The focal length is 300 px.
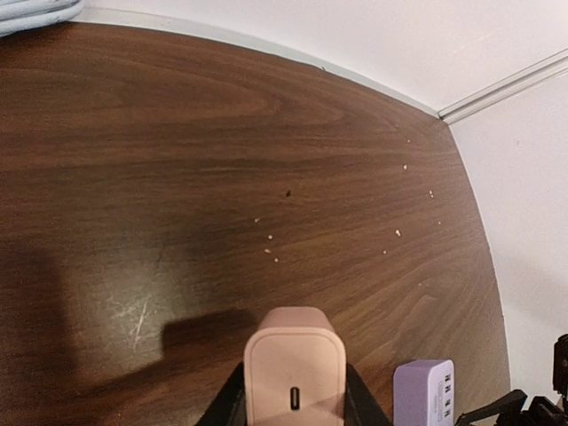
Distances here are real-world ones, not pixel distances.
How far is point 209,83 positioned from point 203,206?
3.18 inches

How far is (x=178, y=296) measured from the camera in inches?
4.84

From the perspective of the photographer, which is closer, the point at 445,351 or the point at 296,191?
the point at 296,191

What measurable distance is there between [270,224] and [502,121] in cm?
54.4

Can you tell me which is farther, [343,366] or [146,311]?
[146,311]

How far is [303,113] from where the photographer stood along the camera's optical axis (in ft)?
0.706

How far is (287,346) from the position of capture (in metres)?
0.074

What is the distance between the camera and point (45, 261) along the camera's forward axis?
90mm

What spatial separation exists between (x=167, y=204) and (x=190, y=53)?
0.339 feet

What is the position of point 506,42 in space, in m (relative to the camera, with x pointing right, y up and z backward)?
(0.304, 0.255, -0.295)

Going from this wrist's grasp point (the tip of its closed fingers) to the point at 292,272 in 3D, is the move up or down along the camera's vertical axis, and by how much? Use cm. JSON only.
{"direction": "up", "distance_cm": 2.5}

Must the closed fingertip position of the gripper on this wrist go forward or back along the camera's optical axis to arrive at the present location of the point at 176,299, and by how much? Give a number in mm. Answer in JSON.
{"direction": "forward", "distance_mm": 29}

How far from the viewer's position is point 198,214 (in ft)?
0.461

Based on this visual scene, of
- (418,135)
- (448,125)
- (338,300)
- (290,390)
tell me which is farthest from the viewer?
(448,125)

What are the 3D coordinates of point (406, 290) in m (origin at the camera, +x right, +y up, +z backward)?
(0.097, -0.058, -0.238)

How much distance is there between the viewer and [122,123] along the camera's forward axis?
125mm

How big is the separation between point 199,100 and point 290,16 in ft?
0.416

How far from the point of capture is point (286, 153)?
190 millimetres

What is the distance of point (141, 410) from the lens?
9.6 cm

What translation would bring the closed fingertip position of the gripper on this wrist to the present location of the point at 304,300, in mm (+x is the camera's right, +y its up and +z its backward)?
(6, 8, -74)

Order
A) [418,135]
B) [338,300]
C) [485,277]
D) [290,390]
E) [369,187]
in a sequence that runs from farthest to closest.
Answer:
[485,277] > [418,135] > [369,187] > [338,300] > [290,390]

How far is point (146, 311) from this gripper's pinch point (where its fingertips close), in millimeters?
67

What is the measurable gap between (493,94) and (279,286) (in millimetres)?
550

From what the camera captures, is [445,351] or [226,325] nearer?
[226,325]

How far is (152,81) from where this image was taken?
5.55 inches

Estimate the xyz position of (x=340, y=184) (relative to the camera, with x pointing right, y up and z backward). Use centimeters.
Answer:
(3.6, 2.8, -21.7)
